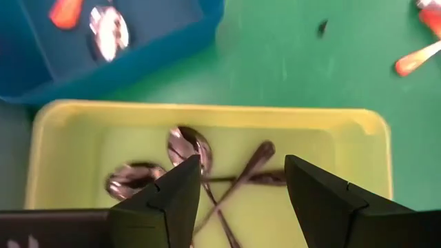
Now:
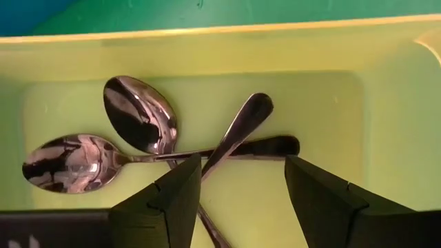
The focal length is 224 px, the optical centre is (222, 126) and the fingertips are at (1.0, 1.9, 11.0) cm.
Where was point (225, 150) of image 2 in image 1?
[244, 178]
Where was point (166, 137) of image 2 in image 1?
[205, 165]
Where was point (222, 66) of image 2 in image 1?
[245, 122]
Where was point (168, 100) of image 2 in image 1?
[208, 141]
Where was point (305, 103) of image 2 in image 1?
[295, 148]
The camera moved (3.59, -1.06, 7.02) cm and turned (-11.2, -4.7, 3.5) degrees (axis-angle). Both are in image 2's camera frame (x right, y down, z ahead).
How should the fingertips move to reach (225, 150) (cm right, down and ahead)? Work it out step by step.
Same point in image 1: (244, 178)
Lens distortion: small
With the camera's turn undone = (244, 178) rotated by (11.2, 4.7, -3.5) degrees = (264, 132)
Parallax in x = 264 − 225 = 39 px
Pixels from centre = 264 − 222 = 42 px
Depth = (focal length × move right − pixels from centre × move ahead) ÷ parallax = (224 × 3.59 − 42 × 7.02) ÷ 39 = (804.16 − 294.84) ÷ 39 = 509.32 ÷ 39 = 13.1 cm
Right of the camera = (x − centre x) × depth ÷ focal length = (225 − 222) × 13.1 ÷ 224 = 0.2 cm
Down from the camera = (y − centre y) × depth ÷ focal length = (150 − 126) × 13.1 ÷ 224 = 1.4 cm
Offset = (right, down, depth) − fingertips = (0.2, 1.4, 13.1) − (1.0, 1.9, 11.0) = (-0.8, -0.5, 2.1) cm
Between the fingers? no
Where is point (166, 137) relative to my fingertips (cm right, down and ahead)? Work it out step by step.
Same point in image 1: (205, 165)
Lens distortion: small
With the camera's turn undone = (205, 165) rotated by (11.2, 4.7, -3.5) degrees = (225, 121)
Parallax in x = 225 − 166 = 59 px
Pixels from centre = 225 − 222 = 3 px
Depth = (focal length × move right − pixels from centre × move ahead) ÷ parallax = (224 × 3.59 − 3 × 7.02) ÷ 59 = (804.16 − 21.06) ÷ 59 = 783.1 ÷ 59 = 13.3 cm
Right of the camera = (x − centre x) × depth ÷ focal length = (166 − 222) × 13.3 ÷ 224 = -3.3 cm
Down from the camera = (y − centre y) × depth ÷ focal length = (137 − 126) × 13.3 ÷ 224 = 0.7 cm
Offset = (right, down, depth) − fingertips = (-3.3, 0.7, 13.3) − (1.0, 1.9, 11.0) = (-4.3, -1.2, 2.3) cm
Between the fingers? no
